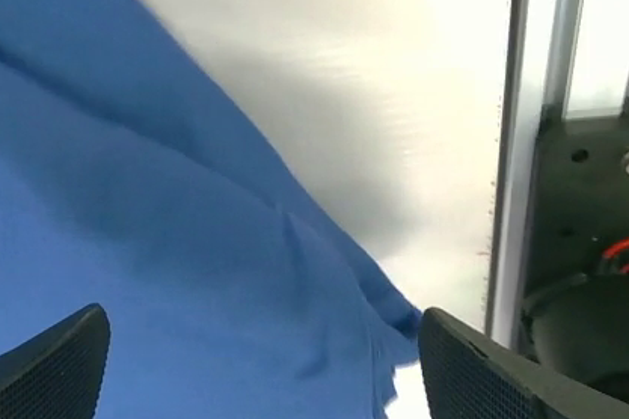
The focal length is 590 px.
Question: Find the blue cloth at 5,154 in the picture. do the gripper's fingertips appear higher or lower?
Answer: In the picture, the gripper's fingertips appear lower than the blue cloth at 5,154.

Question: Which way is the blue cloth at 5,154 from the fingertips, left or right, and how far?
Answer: Estimate: 9.1 centimeters left.

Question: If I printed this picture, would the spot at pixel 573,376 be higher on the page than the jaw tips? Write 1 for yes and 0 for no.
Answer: 0.

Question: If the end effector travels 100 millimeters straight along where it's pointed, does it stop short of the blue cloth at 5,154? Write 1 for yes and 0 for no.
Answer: 0

